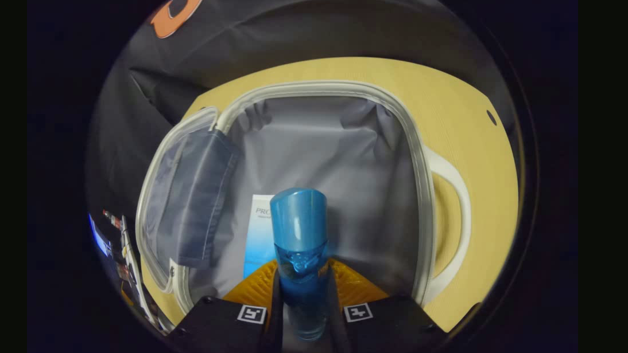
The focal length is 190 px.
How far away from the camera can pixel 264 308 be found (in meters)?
0.070

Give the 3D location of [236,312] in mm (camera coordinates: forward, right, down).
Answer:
(61, -36, 73)

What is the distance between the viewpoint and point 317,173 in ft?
0.713

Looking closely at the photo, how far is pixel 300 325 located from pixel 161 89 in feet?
2.383

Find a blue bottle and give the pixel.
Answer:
(300, 236)

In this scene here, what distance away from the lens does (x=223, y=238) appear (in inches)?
7.87

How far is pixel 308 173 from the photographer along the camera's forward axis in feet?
0.721

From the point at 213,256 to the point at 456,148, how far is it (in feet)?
1.239

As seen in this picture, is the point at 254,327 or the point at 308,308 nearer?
the point at 254,327

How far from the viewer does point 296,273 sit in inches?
4.36

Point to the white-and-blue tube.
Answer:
(258,236)

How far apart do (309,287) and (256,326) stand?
0.194 feet

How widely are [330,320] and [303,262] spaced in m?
0.053

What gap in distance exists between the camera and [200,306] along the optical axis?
58mm

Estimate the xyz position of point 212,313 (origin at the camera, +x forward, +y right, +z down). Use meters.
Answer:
(0.055, -0.047, 0.073)

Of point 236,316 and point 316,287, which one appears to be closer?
point 236,316

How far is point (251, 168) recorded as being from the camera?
238mm

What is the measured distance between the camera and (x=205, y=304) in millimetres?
61
